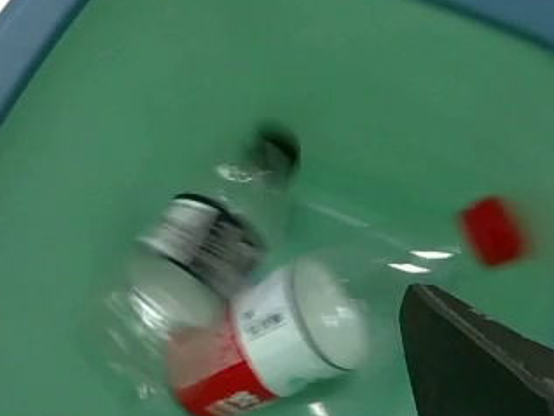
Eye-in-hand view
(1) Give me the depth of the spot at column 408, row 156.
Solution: 32.3 cm.
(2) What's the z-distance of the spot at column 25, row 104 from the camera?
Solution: 24.9 cm.
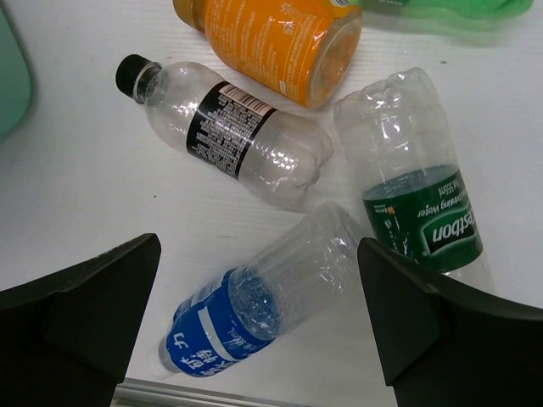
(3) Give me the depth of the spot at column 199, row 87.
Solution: 21.5 cm.
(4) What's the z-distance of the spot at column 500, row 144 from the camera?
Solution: 23.9 cm.
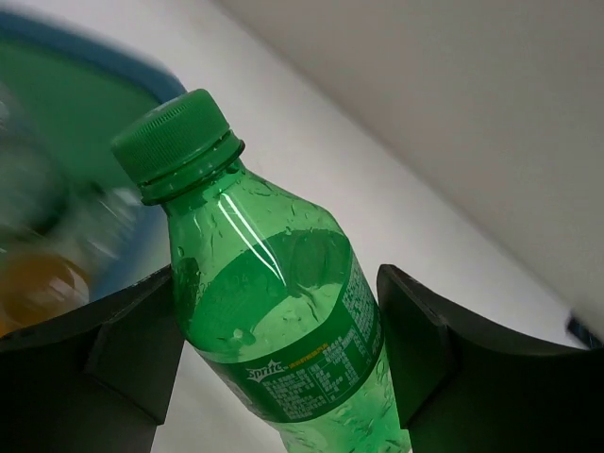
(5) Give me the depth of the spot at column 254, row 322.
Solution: 10.0 cm.
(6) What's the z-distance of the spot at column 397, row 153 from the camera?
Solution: 57.3 cm.
